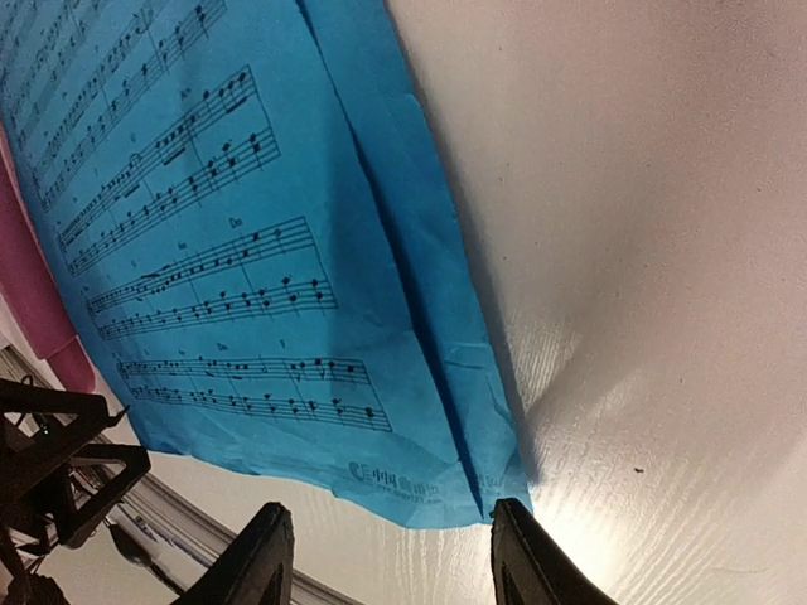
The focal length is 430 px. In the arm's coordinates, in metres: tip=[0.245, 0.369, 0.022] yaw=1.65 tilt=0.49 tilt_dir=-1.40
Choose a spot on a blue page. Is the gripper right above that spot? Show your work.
Blue page: pixel (197, 192)
Where the gripper would land: (430, 460)
Error right in the picture ≈ -0.069 m
Error up in the picture ≈ 0.066 m
Picture right, in the arm's axes = (cos(yaw), sin(yaw)) = (cos(1.65), sin(1.65)) = (-0.079, 0.997)
Picture up, in the arm's axes = (-sin(yaw), cos(yaw)) = (-0.997, -0.079)
Move = error right × picture right + error up × picture up = -0.069 × (-0.079, 0.997) + 0.066 × (-0.997, -0.079) = (-0.060, -0.074) m
Goal = tip + move = (0.245, 0.369) + (-0.060, -0.074) = (0.185, 0.295) m
Length of the move = √((-0.060)² + (-0.074)²) = 0.095 m
Lined up (within 0.02 m)? 0.095 ≥ 0.02, so no
